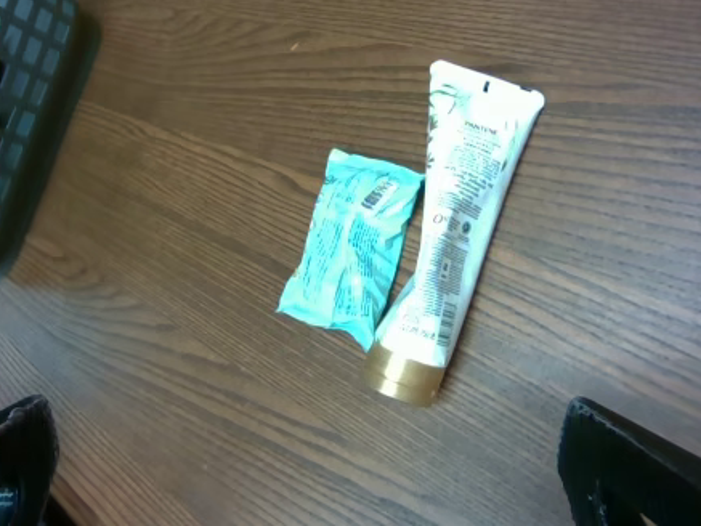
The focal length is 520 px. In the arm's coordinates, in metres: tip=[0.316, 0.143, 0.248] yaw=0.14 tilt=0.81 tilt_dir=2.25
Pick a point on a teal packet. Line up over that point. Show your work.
Teal packet: pixel (339, 284)
Spot straight below the gripper: (507, 381)
Gap right in the image: about -0.098 m
Gap up in the image: about 0.062 m
Image right, in the arm's axes = (cos(yaw), sin(yaw)) = (cos(0.14), sin(0.14)) = (0.990, 0.140)
Image up, in the arm's axes = (-sin(yaw), cos(yaw)) = (-0.140, 0.990)
Move = gap right * image right + gap up * image up = -0.098 * (0.990, 0.140) + 0.062 * (-0.140, 0.990) = (-0.106, 0.048) m
New position = tip + move = (0.316, 0.143) + (-0.106, 0.048) = (0.210, 0.191) m
Distance to move = sqrt((-0.106)^2 + 0.048^2) = 0.116 m
Lined up before the move (within 0.02 m)? 0.116 >= 0.02, so no
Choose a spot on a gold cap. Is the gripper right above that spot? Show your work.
Gold cap: pixel (408, 380)
Spot straight below the gripper: (507, 381)
Gap right in the image: about -0.048 m
Gap up in the image: about 0.002 m
Image right, in the arm's axes = (cos(yaw), sin(yaw)) = (cos(0.14), sin(0.14)) = (0.990, 0.140)
Image up, in the arm's axes = (-sin(yaw), cos(yaw)) = (-0.140, 0.990)
Move = gap right * image right + gap up * image up = -0.048 * (0.990, 0.140) + 0.002 * (-0.140, 0.990) = (-0.048, -0.005) m
New position = tip + move = (0.316, 0.143) + (-0.048, -0.005) = (0.268, 0.138) m
Distance to move = sqrt((-0.048)^2 + (-0.005)^2) = 0.048 m
Lined up (within 0.02 m)? 0.048 >= 0.02, so no
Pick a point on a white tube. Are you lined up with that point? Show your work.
White tube: pixel (486, 109)
Spot straight below the gripper: (507, 381)
Gap right in the image: about 0.007 m (measured parallel to the ground, though from here the point appears left of the landing spot)
Gap up in the image: about 0.161 m
Image right, in the arm's axes = (cos(yaw), sin(yaw)) = (cos(0.14), sin(0.14)) = (0.990, 0.140)
Image up, in the arm's axes = (-sin(yaw), cos(yaw)) = (-0.140, 0.990)
Move = gap right * image right + gap up * image up = 0.007 * (0.990, 0.140) + 0.161 * (-0.140, 0.990) = (-0.016, 0.160) m
New position = tip + move = (0.316, 0.143) + (-0.016, 0.160) = (0.300, 0.303) m
Distance to move = sqrt((-0.016)^2 + 0.160^2) = 0.161 m
Lined up (within 0.02 m)? 0.161 >= 0.02, so no
